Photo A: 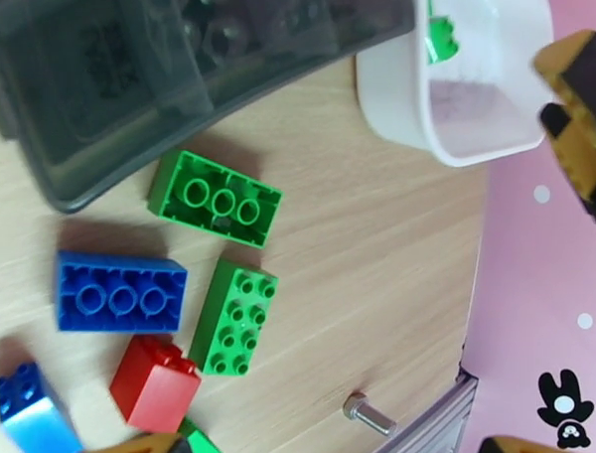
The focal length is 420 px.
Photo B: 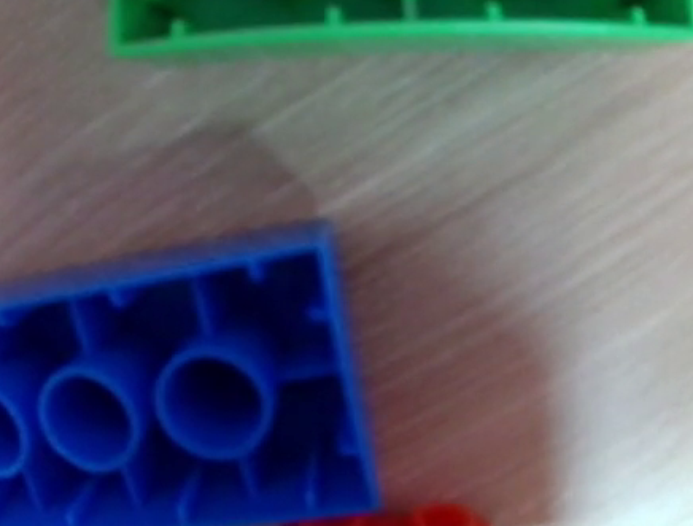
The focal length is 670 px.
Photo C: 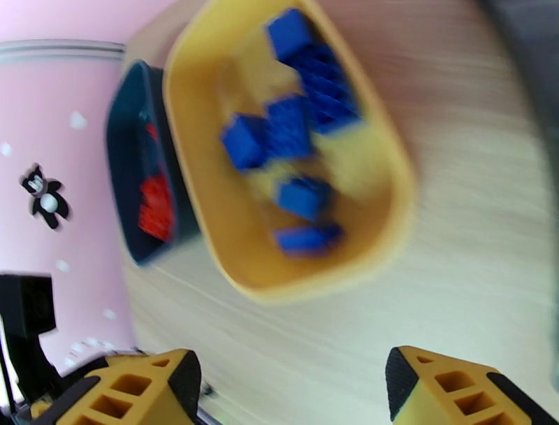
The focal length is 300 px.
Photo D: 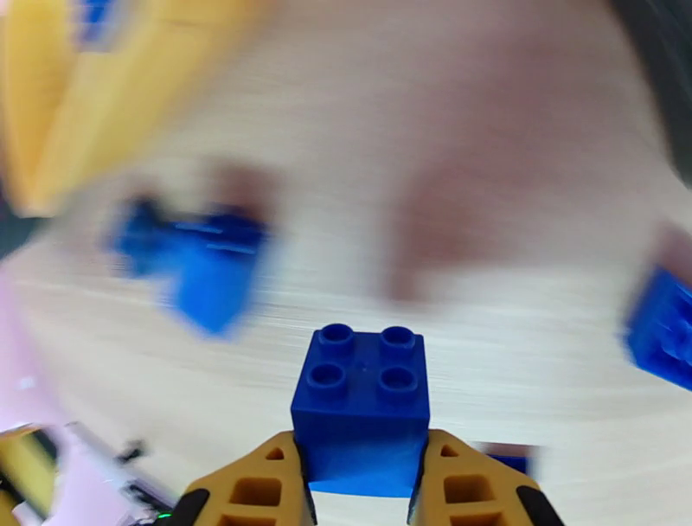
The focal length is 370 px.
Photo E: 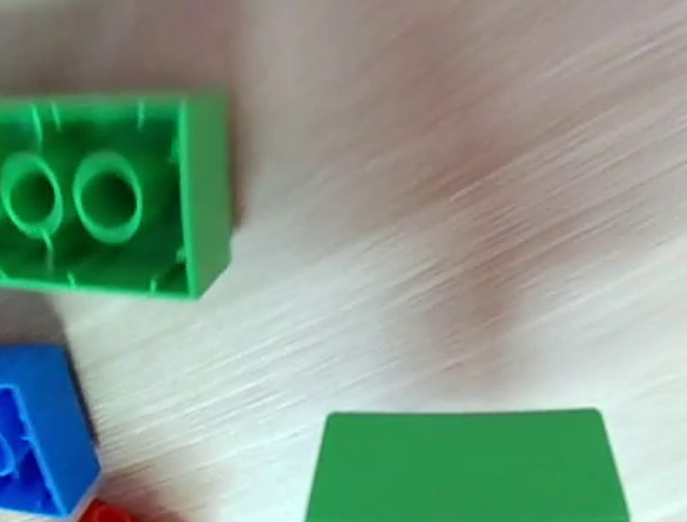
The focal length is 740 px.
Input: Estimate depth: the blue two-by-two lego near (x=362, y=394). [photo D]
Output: 0.080 metres.
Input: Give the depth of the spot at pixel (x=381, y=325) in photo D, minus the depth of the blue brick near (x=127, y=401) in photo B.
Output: 0.073 metres.
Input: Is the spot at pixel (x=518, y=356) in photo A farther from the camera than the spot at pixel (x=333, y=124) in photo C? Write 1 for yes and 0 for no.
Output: 1
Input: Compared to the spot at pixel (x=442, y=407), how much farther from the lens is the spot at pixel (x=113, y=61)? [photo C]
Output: 0.422 metres.
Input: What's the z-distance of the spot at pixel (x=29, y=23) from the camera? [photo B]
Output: 0.084 metres.
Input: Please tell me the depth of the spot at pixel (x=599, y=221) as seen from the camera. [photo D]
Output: 0.101 metres.
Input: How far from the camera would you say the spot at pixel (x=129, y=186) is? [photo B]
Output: 0.089 metres.
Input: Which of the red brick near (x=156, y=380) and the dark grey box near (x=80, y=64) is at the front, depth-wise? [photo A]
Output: The dark grey box.
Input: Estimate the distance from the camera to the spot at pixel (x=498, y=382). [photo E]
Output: 0.134 metres.
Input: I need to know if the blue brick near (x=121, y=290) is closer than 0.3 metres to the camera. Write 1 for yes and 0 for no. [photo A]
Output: 1
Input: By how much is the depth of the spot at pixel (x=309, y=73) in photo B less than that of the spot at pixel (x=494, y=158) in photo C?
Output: 0.065 metres.
